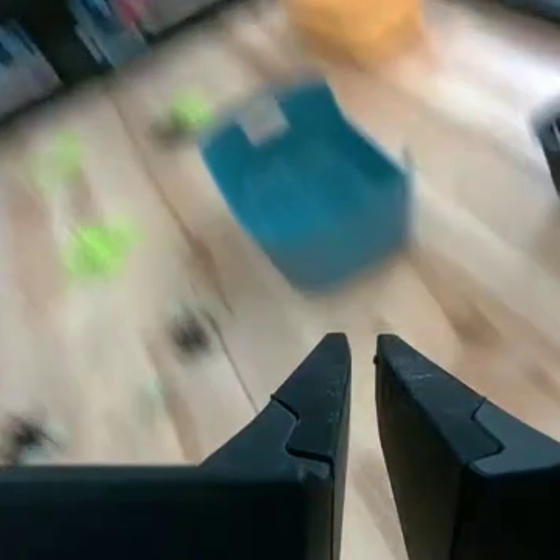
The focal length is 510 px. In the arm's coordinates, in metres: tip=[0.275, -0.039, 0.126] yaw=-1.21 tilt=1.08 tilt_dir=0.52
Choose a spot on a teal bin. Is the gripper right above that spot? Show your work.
Teal bin: pixel (304, 185)
Spot straight below the gripper: (442, 521)
Offset right in the image ≈ -0.063 m
Offset up in the image ≈ 0.223 m
Image right, in the arm's axes = (cos(yaw), sin(yaw)) = (cos(-1.21), sin(-1.21)) = (0.353, -0.936)
Image up, in the arm's axes = (-sin(yaw), cos(yaw)) = (0.936, 0.353)
Move = offset right · image right + offset up · image up = -0.063 · (0.353, -0.936) + 0.223 · (0.936, 0.353) = (0.186, 0.138) m
Goal = tip + move = (0.275, -0.039) + (0.186, 0.138) = (0.461, 0.099) m
Distance to move = √(0.186² + 0.138²) = 0.232 m
Lined up (within 0.02 m)? 0.232 ≥ 0.02, so no
